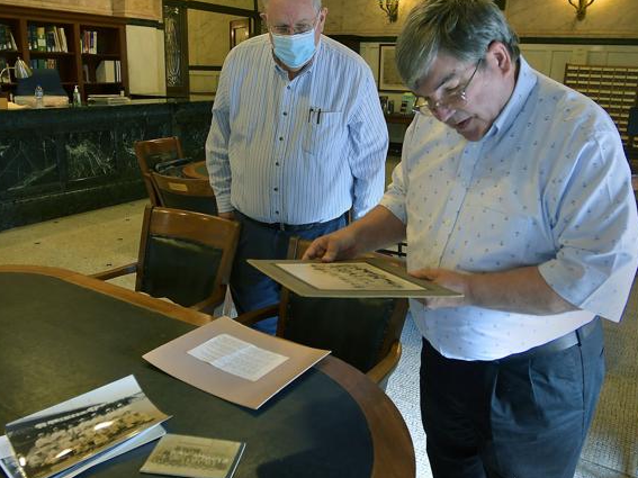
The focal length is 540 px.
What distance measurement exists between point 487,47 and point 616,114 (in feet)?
26.3

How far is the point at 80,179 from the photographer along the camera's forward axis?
5.42 metres

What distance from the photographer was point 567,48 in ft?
25.8

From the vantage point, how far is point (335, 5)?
973 centimetres

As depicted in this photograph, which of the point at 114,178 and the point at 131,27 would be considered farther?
the point at 131,27

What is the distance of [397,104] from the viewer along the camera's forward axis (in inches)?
380

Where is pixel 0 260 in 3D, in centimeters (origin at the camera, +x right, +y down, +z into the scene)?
(-233, 15, 412)

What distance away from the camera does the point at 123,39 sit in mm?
7585

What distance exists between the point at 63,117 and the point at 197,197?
291 centimetres

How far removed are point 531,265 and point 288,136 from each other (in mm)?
1274

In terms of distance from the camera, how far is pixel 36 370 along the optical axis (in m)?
1.23

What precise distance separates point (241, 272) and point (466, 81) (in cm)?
143

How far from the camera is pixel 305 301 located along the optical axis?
1744 millimetres

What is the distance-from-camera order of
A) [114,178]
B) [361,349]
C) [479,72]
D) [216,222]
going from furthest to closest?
1. [114,178]
2. [216,222]
3. [361,349]
4. [479,72]

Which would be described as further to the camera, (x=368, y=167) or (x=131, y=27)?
(x=131, y=27)

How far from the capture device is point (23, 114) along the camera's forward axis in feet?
15.6

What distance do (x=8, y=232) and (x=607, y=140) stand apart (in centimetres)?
506

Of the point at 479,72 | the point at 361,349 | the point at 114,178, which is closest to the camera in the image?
the point at 479,72

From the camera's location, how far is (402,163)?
1317 mm

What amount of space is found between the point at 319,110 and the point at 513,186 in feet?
3.86

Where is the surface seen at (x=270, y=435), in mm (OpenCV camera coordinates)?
(-89, 366, 1022)

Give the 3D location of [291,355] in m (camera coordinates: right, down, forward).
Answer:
(-0.06, 0.27, 1.28)
